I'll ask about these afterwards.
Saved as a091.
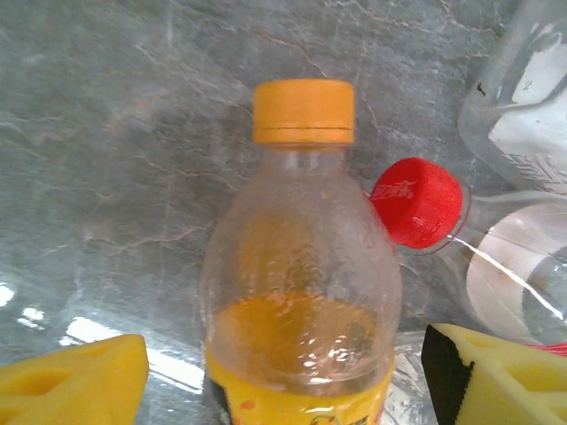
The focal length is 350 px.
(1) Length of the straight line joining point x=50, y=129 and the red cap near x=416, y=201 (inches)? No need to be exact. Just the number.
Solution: 5
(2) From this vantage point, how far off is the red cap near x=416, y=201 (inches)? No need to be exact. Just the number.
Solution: 5
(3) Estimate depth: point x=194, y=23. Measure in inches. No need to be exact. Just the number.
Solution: 5
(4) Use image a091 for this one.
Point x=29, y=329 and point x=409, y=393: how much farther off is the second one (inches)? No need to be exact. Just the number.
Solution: 2
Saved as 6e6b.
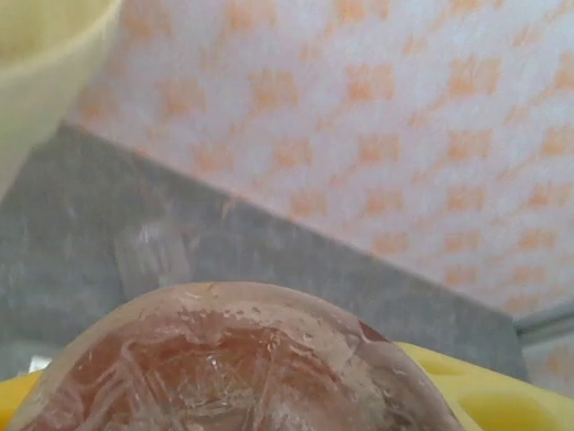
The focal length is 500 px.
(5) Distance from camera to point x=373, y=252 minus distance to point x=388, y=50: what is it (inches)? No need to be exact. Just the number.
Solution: 11
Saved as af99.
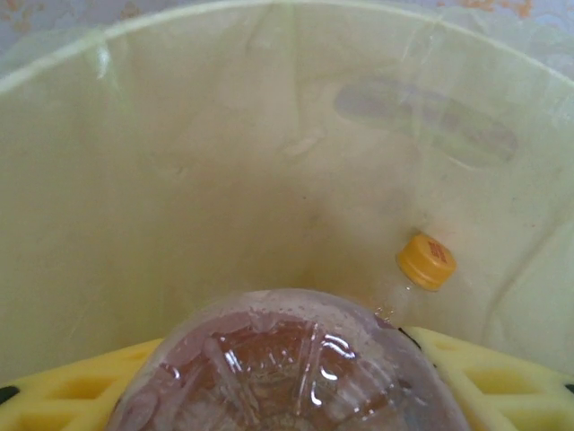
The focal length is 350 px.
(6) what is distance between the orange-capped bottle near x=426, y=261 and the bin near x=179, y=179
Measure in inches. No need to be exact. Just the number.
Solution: 6
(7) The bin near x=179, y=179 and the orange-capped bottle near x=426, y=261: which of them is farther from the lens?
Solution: orange-capped bottle
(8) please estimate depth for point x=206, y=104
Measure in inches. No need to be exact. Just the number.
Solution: 5
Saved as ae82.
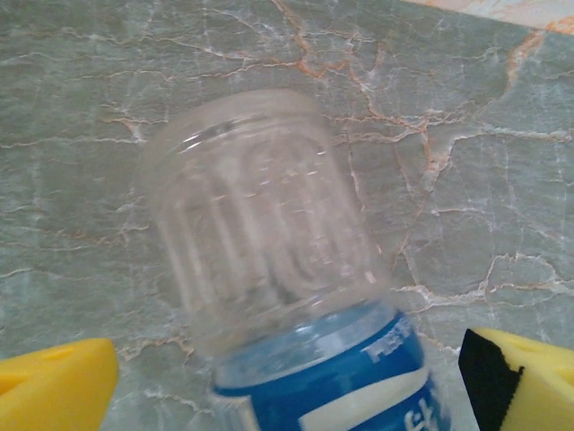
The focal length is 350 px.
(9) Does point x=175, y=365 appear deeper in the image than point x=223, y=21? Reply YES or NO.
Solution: NO
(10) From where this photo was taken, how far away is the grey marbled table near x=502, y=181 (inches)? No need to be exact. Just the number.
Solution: 6
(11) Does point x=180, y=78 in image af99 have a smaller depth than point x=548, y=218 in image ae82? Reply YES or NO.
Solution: YES
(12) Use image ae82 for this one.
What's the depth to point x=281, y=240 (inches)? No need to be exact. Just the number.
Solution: 6
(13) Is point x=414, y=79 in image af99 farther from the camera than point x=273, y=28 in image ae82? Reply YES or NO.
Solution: NO
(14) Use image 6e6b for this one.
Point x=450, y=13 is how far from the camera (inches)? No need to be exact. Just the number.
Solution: 17
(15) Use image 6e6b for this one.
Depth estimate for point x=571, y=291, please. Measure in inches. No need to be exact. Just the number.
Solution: 32
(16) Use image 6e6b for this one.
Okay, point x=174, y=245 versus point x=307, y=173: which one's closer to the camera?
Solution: point x=174, y=245
